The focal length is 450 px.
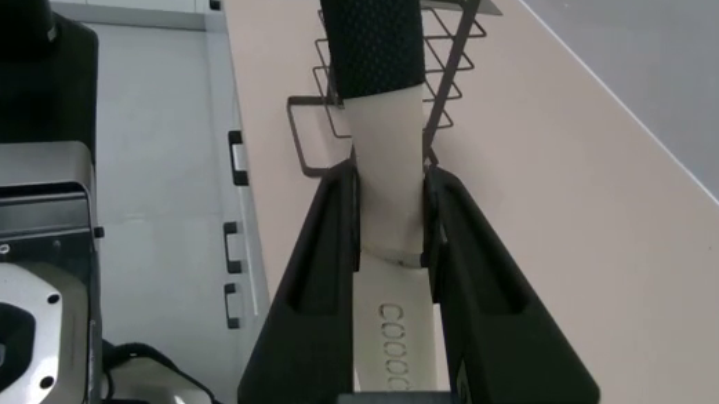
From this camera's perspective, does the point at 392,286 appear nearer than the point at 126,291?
Yes

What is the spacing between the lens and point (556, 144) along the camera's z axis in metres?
0.492

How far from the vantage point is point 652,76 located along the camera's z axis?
61.5 centimetres

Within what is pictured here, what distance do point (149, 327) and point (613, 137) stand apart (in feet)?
3.527

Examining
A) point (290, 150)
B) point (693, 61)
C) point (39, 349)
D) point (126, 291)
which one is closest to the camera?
point (39, 349)

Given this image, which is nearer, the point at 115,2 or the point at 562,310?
the point at 562,310

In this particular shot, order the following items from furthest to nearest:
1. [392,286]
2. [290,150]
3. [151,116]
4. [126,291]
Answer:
[151,116] → [126,291] → [290,150] → [392,286]

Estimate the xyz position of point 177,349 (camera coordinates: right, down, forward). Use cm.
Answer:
(-43.7, 35.4, 108.5)

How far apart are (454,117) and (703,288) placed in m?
0.281

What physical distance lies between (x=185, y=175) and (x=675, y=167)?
4.194 ft

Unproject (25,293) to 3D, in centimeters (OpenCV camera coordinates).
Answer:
(-24.4, 6.7, 32.9)

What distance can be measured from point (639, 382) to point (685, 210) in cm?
21.4

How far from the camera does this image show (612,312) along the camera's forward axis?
37.0cm

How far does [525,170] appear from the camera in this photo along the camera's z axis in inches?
18.08

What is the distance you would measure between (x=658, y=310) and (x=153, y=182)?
135.0 cm

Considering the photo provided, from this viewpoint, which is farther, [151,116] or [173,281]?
[151,116]

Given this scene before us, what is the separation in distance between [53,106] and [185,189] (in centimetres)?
97.1

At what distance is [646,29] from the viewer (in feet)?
2.218

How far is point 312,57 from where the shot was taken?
0.528 m

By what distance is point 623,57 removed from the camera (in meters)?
0.638

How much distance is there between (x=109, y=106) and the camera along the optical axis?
157.7 centimetres

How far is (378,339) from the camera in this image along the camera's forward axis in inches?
5.17

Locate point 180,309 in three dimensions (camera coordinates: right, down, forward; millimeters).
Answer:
(-455, 273, 1145)
